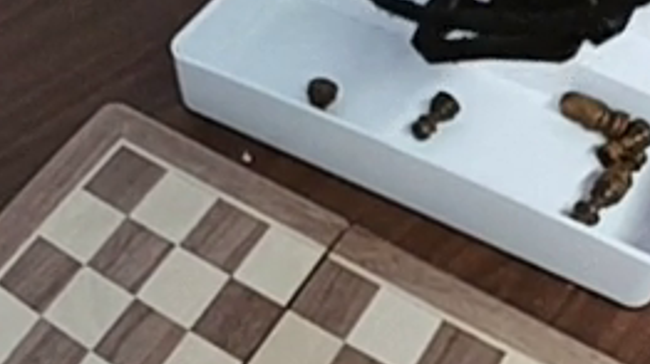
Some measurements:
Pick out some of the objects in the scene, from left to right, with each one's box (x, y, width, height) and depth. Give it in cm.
1. dark brown chess piece: [571, 166, 64, 59]; 40.9 cm
2. dark brown chess piece: [595, 139, 53, 34]; 42.5 cm

